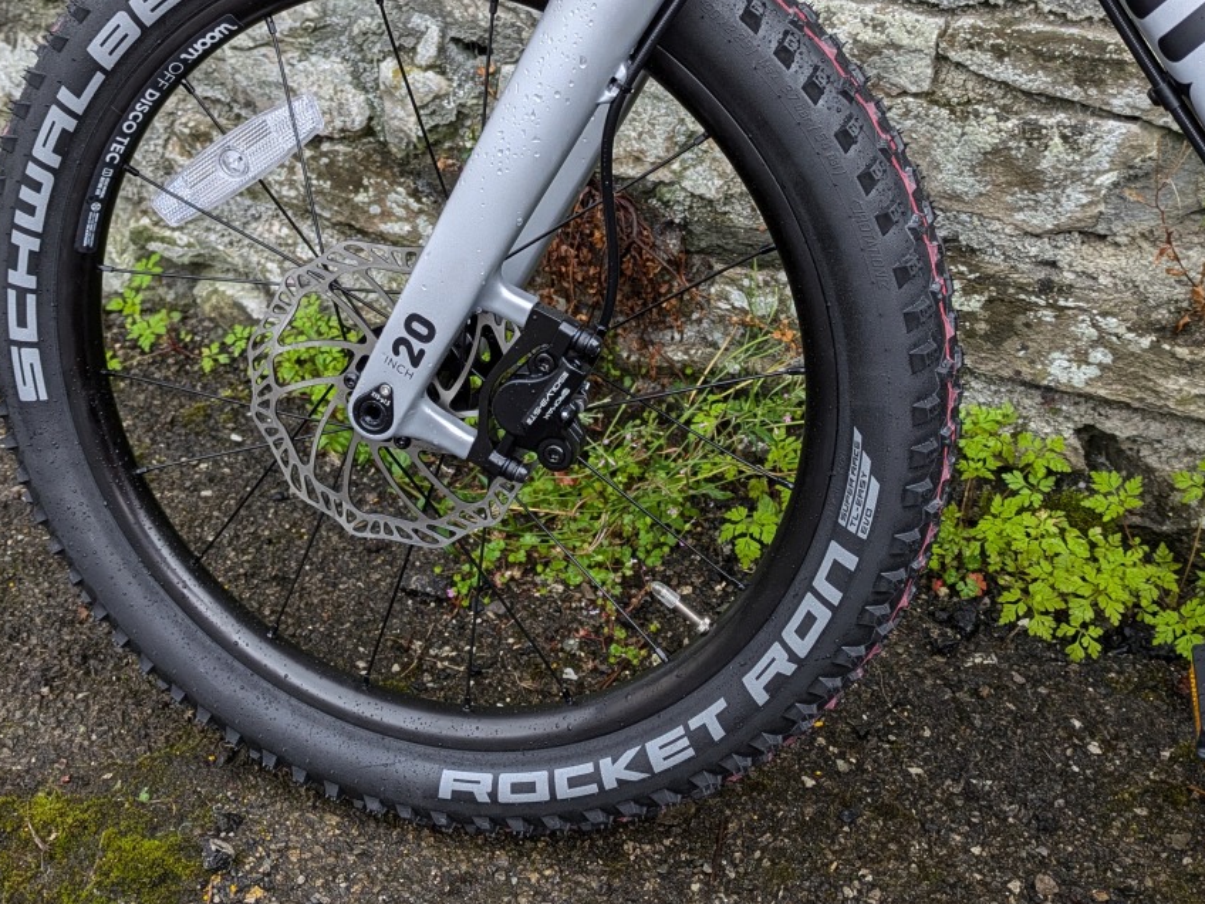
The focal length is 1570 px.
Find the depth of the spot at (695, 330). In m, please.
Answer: ~1.025 metres.
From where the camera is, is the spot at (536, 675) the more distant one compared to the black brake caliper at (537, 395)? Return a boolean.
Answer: True
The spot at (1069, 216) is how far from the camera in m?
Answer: ~0.899 metres.
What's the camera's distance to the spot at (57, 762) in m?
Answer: ~0.823 metres.
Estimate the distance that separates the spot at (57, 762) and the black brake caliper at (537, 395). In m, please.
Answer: ~0.340 metres.
